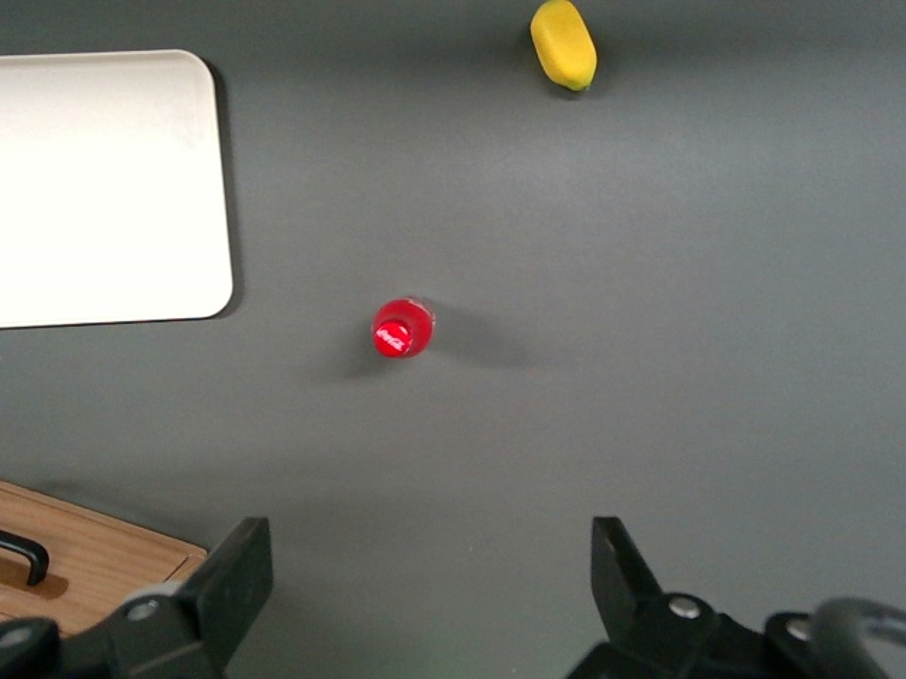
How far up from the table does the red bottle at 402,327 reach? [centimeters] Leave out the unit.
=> 17.3
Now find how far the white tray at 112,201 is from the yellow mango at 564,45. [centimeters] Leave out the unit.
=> 47.2
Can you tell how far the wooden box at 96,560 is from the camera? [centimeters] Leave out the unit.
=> 53.0
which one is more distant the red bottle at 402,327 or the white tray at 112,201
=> white tray
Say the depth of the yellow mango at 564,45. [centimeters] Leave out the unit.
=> 50.8
